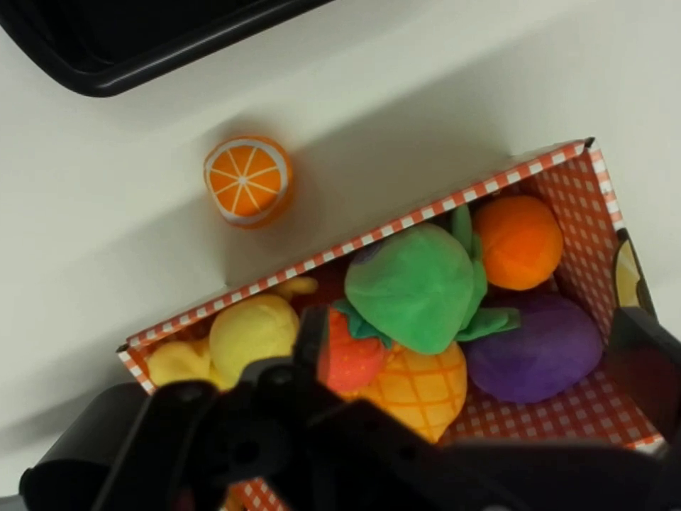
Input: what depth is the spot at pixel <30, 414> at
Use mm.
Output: roughly 442 mm
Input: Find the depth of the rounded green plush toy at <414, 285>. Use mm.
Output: roughly 249 mm
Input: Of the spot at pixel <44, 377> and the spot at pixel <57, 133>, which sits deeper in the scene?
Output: the spot at pixel <44, 377>
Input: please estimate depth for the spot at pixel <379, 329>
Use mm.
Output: roughly 263 mm
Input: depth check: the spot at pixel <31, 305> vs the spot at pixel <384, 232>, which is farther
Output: the spot at pixel <31, 305>
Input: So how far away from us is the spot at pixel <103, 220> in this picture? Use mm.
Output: roughly 367 mm
